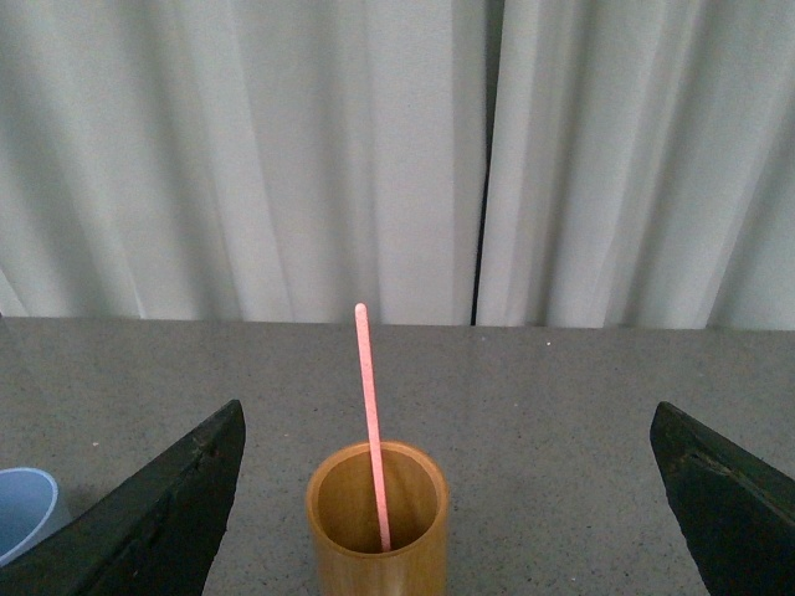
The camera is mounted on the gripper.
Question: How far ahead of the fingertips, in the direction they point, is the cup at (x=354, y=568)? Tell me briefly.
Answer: Roughly 7.4 cm.

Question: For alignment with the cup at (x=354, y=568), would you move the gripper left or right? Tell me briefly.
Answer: Hmm, left.

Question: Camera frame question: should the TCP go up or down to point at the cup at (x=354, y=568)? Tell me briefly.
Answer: Needs to go down.

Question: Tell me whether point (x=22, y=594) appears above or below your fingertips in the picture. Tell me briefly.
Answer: Point (x=22, y=594) appears below the fingertips in the picture.

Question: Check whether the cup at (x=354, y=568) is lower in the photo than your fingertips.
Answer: Yes.

